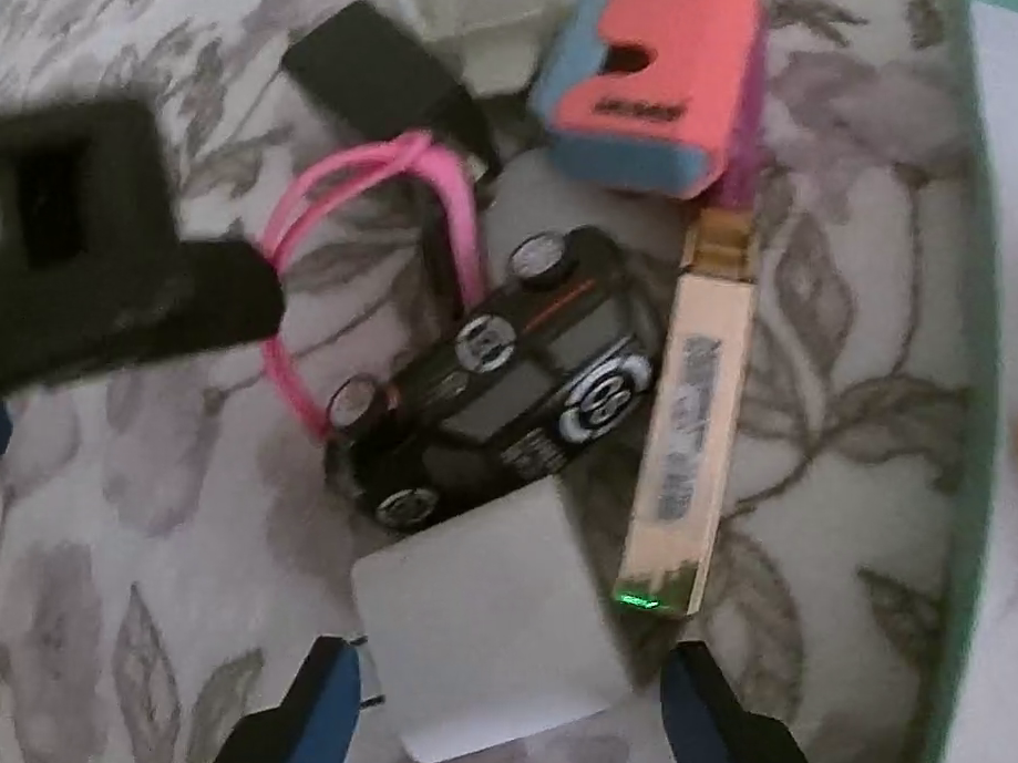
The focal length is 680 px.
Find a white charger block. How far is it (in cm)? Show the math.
Position in the image: (493, 635)
Opposite edges: (442, 524), (524, 738)
Size in pixels = sqrt((524 - 442)^2 + (738 - 524)^2) = 229 px
Actual size: about 3.9 cm
Depth = focal length * actual size / size in pixels = 680 * 3.9 / 229 = 11.6 cm
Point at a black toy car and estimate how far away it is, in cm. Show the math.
Position in the image: (493, 391)
Opposite edges: (354, 507), (635, 284)
Size in pixels = sqrt((635 - 354)^2 + (507 - 284)^2) = 359 px
Actual size: about 6.5 cm
Depth = focal length * actual size / size in pixels = 680 * 6.5 / 359 = 12.3 cm
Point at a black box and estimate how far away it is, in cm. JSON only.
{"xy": [382, 70], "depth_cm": 13.5}
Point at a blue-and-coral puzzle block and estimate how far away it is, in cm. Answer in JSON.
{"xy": [648, 70], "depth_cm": 11.2}
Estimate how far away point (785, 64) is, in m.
0.149
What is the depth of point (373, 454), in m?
0.121
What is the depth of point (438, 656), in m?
0.112
